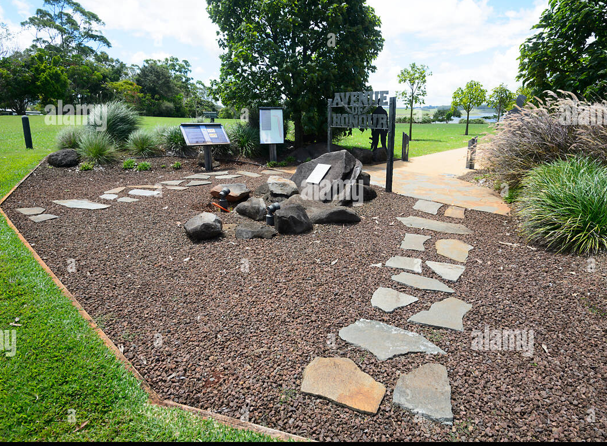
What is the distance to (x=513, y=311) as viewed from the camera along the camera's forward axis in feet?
10.0

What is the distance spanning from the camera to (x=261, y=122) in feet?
36.0

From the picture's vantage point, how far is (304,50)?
11730 mm

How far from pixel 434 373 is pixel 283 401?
1.06 m

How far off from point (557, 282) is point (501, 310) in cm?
97

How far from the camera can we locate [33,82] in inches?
1525

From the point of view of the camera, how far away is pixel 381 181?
865 centimetres

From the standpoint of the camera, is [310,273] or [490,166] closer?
[310,273]

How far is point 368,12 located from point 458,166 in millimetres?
5888

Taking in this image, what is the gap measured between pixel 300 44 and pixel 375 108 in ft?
10.5

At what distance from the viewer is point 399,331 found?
9.57ft

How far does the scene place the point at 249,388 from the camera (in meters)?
2.41

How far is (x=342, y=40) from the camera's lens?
36.8 ft

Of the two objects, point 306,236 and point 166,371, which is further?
point 306,236

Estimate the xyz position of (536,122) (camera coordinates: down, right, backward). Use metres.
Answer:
(-2.02, 4.68, -6.71)

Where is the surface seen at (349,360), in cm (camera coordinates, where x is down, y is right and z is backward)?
(101, 35, -262)

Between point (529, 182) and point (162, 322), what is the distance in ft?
19.7

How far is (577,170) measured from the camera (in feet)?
16.9

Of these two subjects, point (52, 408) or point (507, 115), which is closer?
point (52, 408)

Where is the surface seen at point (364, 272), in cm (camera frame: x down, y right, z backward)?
(56, 70, -397)

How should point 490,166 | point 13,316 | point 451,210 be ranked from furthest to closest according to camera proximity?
point 490,166 > point 451,210 > point 13,316

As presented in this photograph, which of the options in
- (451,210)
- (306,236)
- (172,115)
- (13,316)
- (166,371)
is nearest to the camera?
(166,371)

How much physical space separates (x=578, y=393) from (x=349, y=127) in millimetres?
9499
